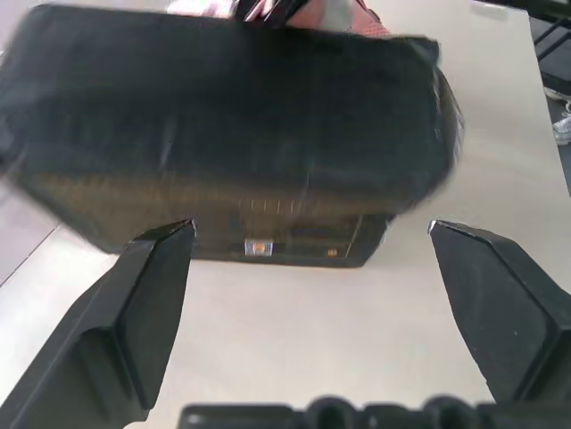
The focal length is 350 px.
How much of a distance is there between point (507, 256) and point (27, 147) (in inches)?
6.79

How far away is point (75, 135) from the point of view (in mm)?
145

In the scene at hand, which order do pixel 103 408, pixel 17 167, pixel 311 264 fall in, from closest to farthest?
pixel 103 408, pixel 17 167, pixel 311 264

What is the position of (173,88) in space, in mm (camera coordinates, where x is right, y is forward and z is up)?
(-50, 156, 56)

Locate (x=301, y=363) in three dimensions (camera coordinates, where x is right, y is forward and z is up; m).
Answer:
(0.008, 0.192, -0.081)

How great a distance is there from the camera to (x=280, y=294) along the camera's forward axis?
21.7 centimetres

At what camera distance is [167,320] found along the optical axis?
7.9cm

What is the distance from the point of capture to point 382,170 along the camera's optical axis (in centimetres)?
15.0

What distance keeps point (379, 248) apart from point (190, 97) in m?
0.159

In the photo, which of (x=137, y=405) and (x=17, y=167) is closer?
(x=137, y=405)

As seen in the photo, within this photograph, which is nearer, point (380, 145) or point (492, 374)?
point (492, 374)

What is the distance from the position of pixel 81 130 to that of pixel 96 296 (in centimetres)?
10.8

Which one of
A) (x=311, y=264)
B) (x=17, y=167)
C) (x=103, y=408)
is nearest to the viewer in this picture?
(x=103, y=408)

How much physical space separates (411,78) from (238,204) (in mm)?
103

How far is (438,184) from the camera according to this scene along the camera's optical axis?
0.506ft

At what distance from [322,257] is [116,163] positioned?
126 mm

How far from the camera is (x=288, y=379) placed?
18.6 cm

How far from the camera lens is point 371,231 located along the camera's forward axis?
185 mm

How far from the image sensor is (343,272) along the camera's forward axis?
23.2 centimetres

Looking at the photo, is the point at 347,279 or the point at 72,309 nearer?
the point at 72,309

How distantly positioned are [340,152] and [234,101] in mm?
52

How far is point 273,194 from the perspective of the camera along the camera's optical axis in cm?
15.3

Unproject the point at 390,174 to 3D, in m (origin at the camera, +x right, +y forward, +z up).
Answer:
(0.045, 0.150, 0.018)
